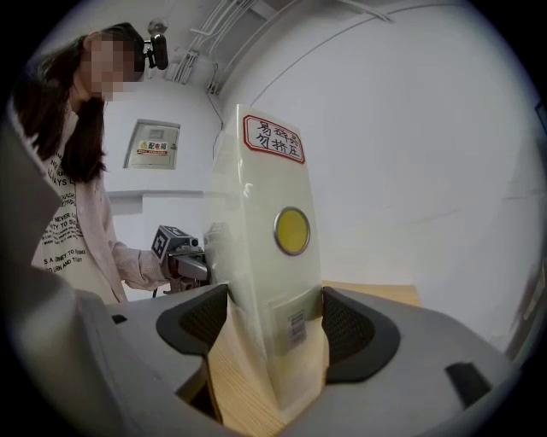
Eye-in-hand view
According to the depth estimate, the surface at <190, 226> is 993 mm from the camera.
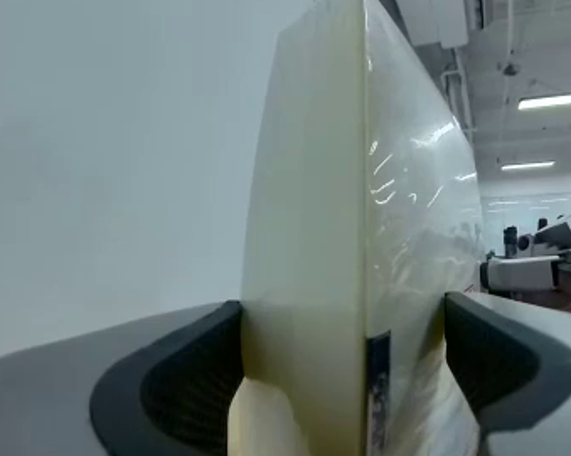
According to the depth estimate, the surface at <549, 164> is 3250 mm from the camera.
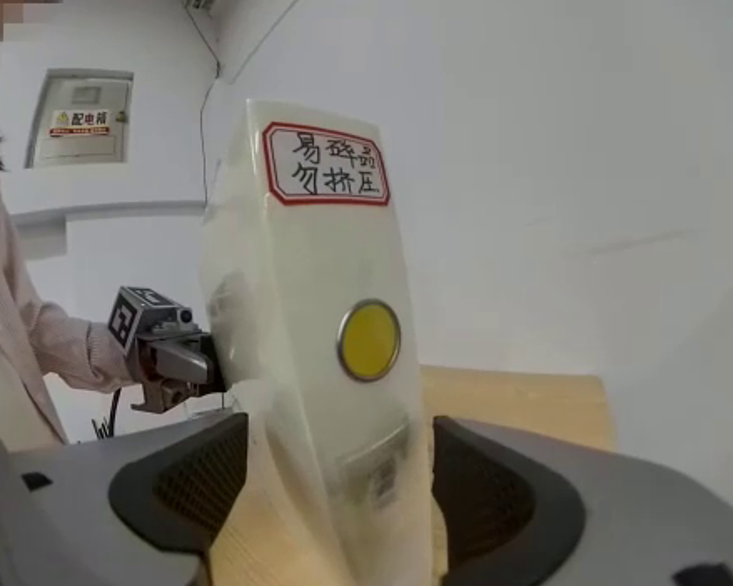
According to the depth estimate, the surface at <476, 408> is 429 mm from the camera.
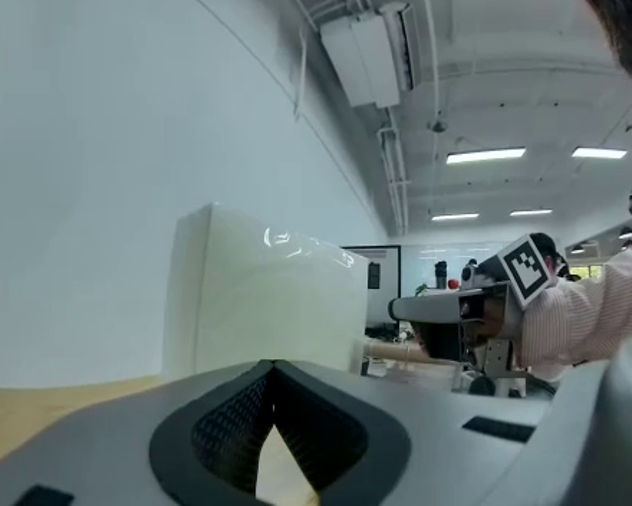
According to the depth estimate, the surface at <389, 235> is 5006 mm from the camera.
